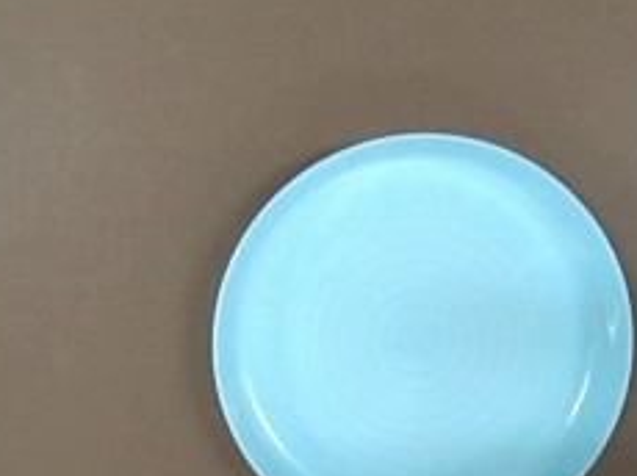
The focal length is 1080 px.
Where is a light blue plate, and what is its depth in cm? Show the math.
Pixel: (425, 308)
Opposite edges: (237, 249), (608, 435)
Size in pixels = √((608 − 237)² + (435 − 249)²) = 415 px
Physical size ≈ 18.6 cm
Distance from the camera = focal length × physical size / size in pixels = 1080 × 18.6 / 415 = 48.4 cm
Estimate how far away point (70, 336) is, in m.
0.491
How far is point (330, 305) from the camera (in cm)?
48.8
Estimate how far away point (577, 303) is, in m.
0.485
